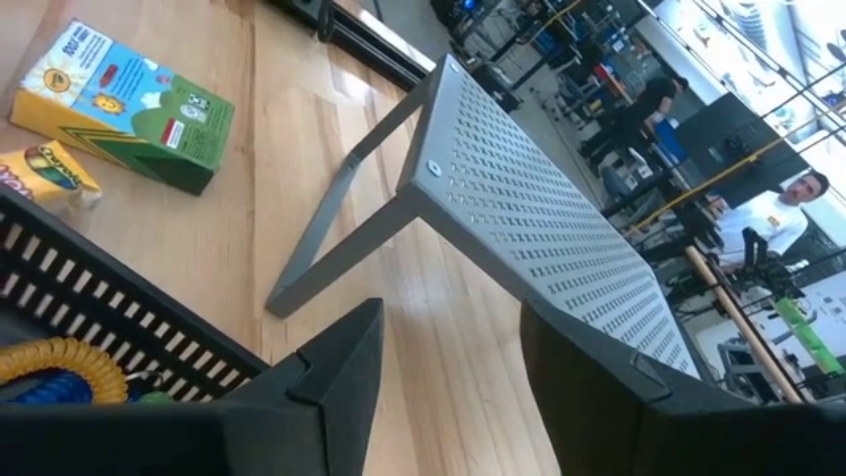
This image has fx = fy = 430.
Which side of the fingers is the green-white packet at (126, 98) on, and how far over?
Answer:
18 cm left to line up with the green-white packet at (126, 98).
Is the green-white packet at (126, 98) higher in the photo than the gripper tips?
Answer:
Yes.
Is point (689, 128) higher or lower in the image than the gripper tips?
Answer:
In the image, point (689, 128) appears higher than the gripper tips.
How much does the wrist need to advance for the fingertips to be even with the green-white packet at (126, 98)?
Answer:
About 16 cm.
